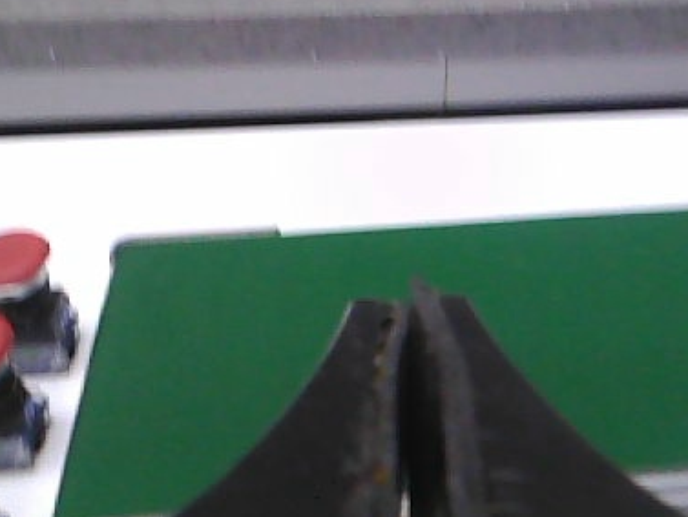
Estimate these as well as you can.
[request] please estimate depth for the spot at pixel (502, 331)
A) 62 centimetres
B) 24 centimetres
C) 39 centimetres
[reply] C
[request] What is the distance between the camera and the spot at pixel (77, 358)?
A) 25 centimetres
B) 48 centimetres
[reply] B
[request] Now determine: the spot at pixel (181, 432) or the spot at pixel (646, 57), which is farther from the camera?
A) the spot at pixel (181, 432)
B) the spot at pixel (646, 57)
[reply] B
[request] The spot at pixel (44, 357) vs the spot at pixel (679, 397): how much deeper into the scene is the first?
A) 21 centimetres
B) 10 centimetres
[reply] B
